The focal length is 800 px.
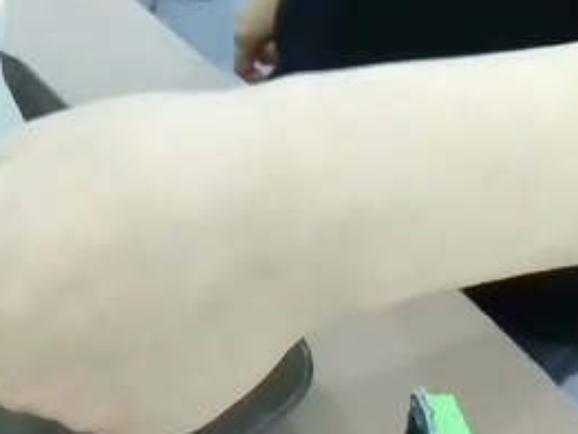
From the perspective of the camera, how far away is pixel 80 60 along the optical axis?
48.5cm

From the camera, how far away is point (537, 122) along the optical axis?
187mm

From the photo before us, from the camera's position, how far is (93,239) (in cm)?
17.1

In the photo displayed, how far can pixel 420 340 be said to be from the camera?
399 millimetres

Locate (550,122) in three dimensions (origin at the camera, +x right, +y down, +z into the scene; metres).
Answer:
(0.064, -0.023, 0.188)

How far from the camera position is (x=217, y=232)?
0.572 ft

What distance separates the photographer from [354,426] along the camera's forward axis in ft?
1.193

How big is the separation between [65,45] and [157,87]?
71mm

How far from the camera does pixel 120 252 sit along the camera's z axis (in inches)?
6.75

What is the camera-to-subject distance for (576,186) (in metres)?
0.192

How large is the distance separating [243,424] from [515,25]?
0.806ft

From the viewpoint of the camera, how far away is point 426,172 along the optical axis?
0.596ft

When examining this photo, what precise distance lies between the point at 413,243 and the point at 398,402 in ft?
0.679

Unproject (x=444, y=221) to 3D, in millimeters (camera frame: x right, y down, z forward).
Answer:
(37, 1, 186)

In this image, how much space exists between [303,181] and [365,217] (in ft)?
0.055

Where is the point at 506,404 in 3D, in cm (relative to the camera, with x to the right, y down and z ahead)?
(11.0, 9.2, 38.5)
